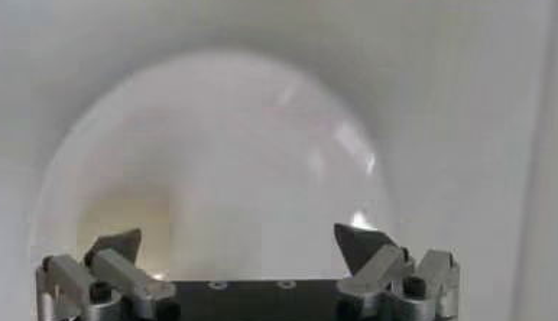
How far do you reckon the spot at (78, 300) is from the plate at (216, 143), in mm? Return JSON.

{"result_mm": 268}

Which has the lower depth value, the spot at (457, 133) or the plate at (216, 143)? Return JSON.

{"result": "plate at (216, 143)"}

Which of the spot at (441, 84) and the spot at (78, 300) is at the greater distance from the camera? Return JSON.

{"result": "spot at (441, 84)"}

which is nearer, the spot at (499, 227) or the spot at (208, 94)
Return JSON.

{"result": "spot at (208, 94)"}

The spot at (311, 2): how much farther than the spot at (125, 308), in mm? Return JSON.

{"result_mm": 287}

Distance between the spot at (208, 94) and the spot at (311, 2) please
Use mm. Return JSON.

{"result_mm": 134}

